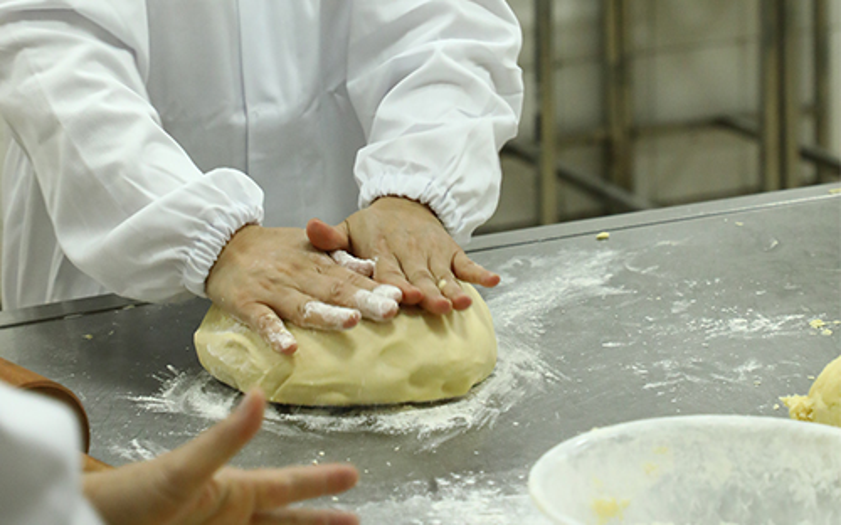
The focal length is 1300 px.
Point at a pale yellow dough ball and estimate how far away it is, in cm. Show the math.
Pixel: (359, 357)
Endpoints: (200, 360), (493, 354)
Size in the image = √((493 − 200)² + (360 − 354)²) = 293 px
Real size ≈ 28.0 cm
Depth = focal length × real size ÷ size in the image = 1300 × 28.0 ÷ 293 = 124.2 cm
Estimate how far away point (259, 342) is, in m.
1.26
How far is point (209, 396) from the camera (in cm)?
127.7
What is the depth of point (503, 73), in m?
1.61
